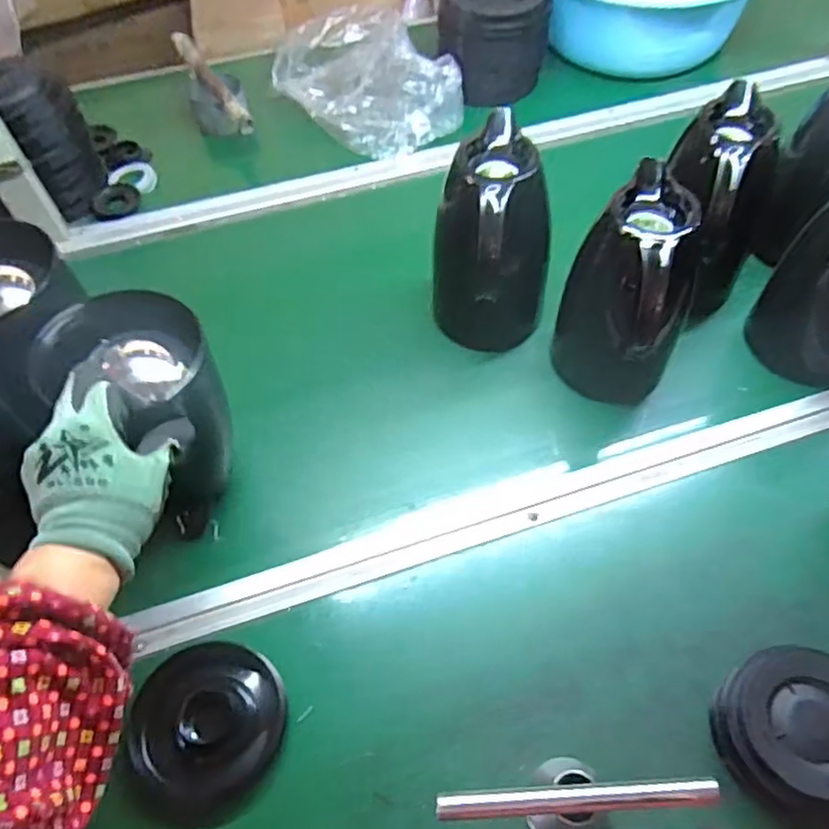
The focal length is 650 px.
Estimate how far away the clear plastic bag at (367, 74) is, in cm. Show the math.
Edges: (304, 24), (442, 139)
Actual size ≈ 25.9 cm
Size in the image = √((442 − 304)² + (139 − 24)²) = 180 px
Distance = focal length × actual size ÷ size in the image = 650 × 25.9 ÷ 180 = 93.5 cm
